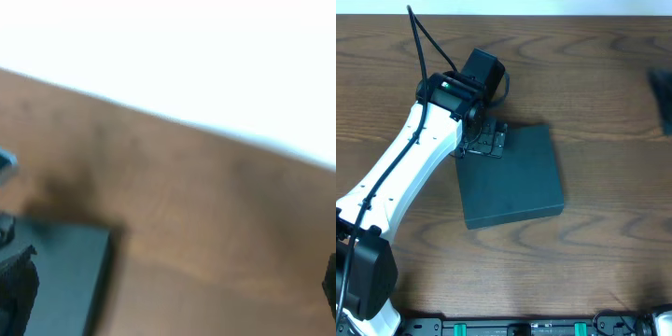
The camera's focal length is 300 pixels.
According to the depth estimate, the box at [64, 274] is 46.4 centimetres from the camera.
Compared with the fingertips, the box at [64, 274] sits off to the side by 17.7 centimetres left.
